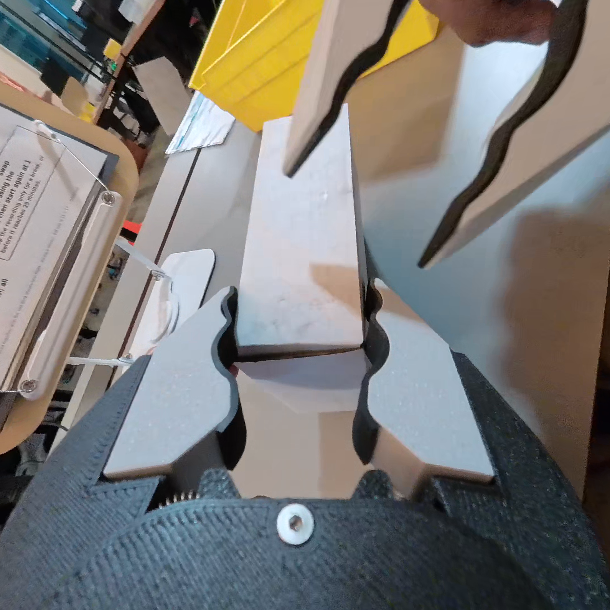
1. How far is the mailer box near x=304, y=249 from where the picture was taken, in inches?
5.3 in.
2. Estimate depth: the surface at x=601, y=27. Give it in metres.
0.083 m.
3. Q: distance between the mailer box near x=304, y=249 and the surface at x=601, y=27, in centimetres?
10.3 cm.
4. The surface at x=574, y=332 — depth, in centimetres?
15.7 cm.
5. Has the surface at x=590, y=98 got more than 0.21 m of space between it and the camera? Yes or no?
No.
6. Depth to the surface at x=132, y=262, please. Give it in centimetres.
64.7 cm.
